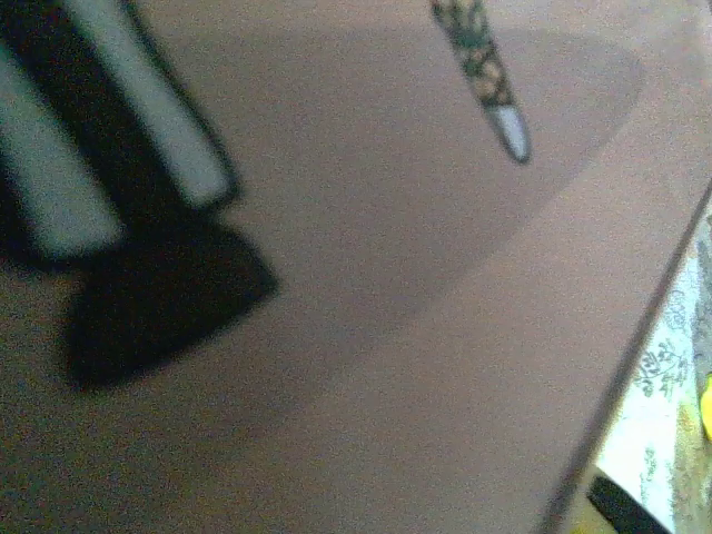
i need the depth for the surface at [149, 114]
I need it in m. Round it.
It's about 0.10 m away.
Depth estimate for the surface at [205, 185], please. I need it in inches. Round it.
Close to 4 in.
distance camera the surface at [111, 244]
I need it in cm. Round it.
Roughly 9 cm.
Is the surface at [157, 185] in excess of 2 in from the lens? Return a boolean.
True
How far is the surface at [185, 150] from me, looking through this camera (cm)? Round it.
Approximately 11 cm.
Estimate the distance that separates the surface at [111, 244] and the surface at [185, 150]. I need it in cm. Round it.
3 cm or so.
